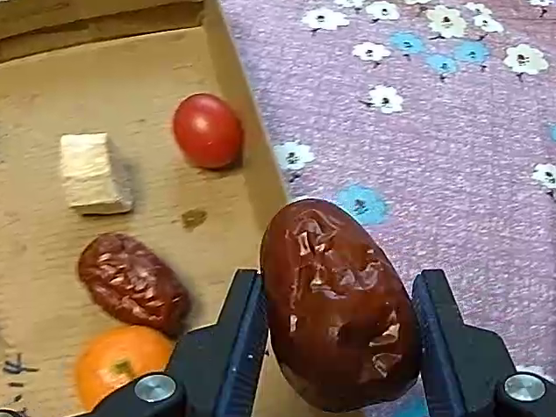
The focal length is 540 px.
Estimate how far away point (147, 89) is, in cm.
26.6
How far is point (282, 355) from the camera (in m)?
0.105
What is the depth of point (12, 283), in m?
0.183
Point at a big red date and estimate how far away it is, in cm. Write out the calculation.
Location: (338, 305)
Edges: (267, 321), (404, 285)
Size in pixels = √((404 - 267)² + (321 - 285)²) = 142 px
True size ≈ 2.9 cm
Depth = focal length × true size / size in pixels = 540 × 2.9 / 142 = 11.0 cm
